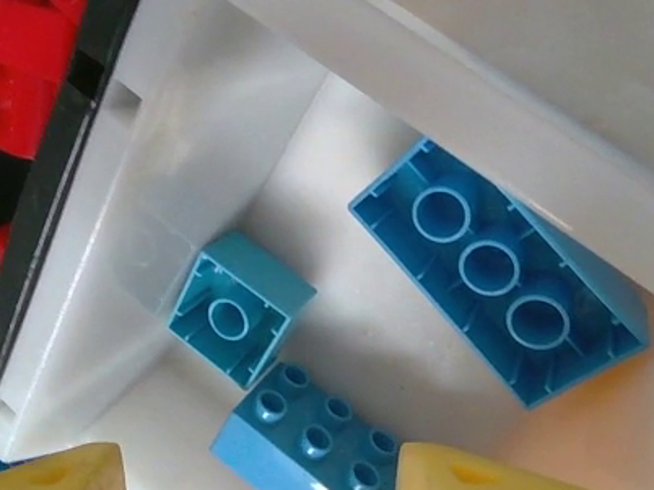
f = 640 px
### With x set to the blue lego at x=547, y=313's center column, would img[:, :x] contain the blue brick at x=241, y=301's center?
yes

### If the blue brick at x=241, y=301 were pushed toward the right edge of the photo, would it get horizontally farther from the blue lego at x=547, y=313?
no

